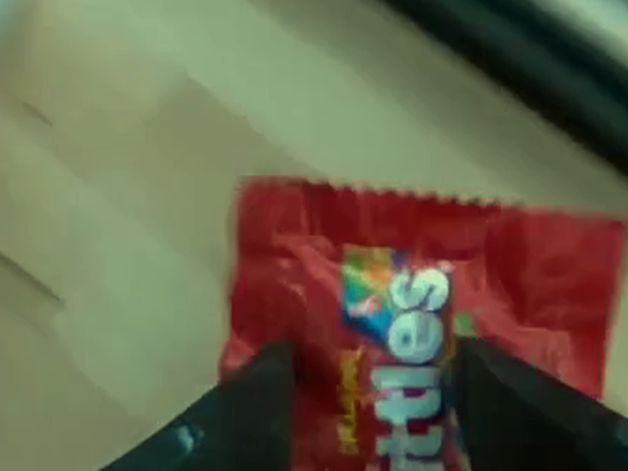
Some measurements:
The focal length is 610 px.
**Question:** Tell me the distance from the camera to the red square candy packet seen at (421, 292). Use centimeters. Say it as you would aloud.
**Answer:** eleven centimetres

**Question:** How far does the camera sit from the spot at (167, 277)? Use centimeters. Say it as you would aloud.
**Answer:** eighteen centimetres

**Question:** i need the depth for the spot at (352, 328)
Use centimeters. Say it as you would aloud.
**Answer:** eleven centimetres

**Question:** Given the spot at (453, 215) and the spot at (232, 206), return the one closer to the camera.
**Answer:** the spot at (453, 215)

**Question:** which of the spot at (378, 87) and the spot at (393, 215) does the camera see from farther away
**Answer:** the spot at (378, 87)

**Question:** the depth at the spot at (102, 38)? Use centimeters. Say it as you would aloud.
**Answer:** nineteen centimetres

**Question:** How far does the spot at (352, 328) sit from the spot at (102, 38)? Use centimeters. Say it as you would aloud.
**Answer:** thirteen centimetres

